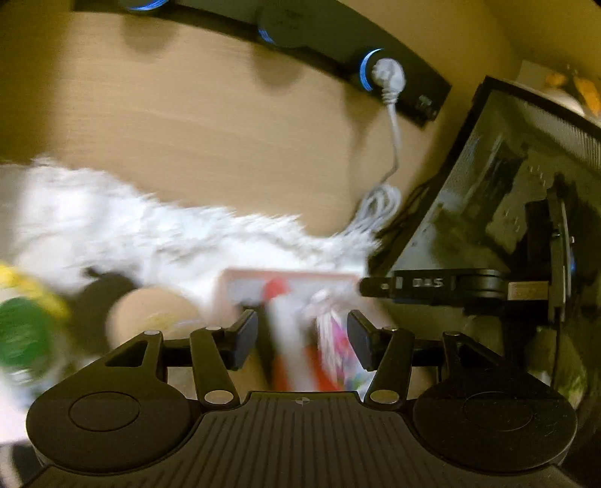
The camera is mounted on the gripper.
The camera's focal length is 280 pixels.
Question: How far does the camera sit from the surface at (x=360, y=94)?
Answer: 31.7 cm

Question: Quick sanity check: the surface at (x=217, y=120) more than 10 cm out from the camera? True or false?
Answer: True

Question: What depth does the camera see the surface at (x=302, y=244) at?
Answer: 39.4 cm

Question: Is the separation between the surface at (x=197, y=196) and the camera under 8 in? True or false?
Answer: False

